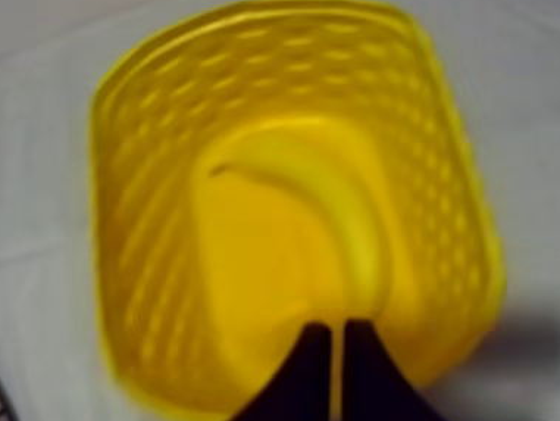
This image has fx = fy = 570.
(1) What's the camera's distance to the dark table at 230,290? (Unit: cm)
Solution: no dark table visible
(2) How distant is the banana at 327,212 from the point at 11,156? (Unit: cm)
Solution: 25.8
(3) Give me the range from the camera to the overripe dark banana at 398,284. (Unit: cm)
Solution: not in view
(4) Find the basket. Give the pixel, then the depth in cm.
Solution: 143,175, 31.5 centimetres
(5) Which object has the greater depth, the point at 109,147 or the point at 207,240?
Solution: point at 207,240
